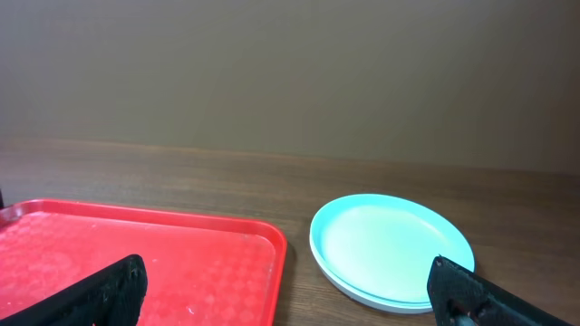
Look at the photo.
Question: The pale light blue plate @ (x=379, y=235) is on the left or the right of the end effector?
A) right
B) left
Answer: A

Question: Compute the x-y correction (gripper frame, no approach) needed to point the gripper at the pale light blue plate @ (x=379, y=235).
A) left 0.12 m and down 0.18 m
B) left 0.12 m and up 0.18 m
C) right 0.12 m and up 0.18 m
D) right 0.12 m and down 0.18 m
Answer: D

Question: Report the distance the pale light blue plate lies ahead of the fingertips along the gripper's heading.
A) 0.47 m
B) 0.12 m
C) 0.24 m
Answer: C

